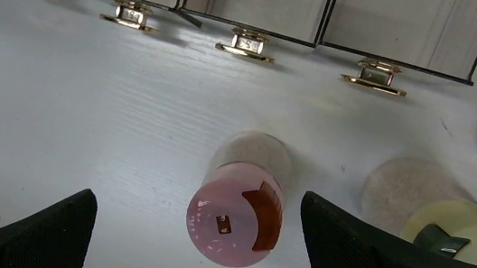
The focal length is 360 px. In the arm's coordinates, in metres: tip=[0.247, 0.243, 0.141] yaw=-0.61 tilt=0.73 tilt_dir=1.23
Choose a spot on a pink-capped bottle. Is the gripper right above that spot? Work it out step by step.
Pink-capped bottle: at (236, 209)
Going straight down, the gripper lands at: (210, 184)
Offset right in the picture ≈ 0.013 m
Offset up in the picture ≈ -0.012 m
Picture right, in the arm's axes = (cos(yaw), sin(yaw)) = (cos(-0.61), sin(-0.61)) = (0.820, -0.573)
Picture up, in the arm's axes = (-sin(yaw), cos(yaw)) = (0.573, 0.820)
Move = offset right × picture right + offset up × picture up = 0.013 × (0.820, -0.573) + (-0.012) × (0.573, 0.820) = (0.004, -0.017) m
Target = tip + move = (0.247, 0.243) + (0.004, -0.017) = (0.251, 0.226) m
Distance to move = √(0.004² + (-0.017)²) = 0.017 m
Lined up (within 0.02 m)? 0.017 < 0.02, so yes
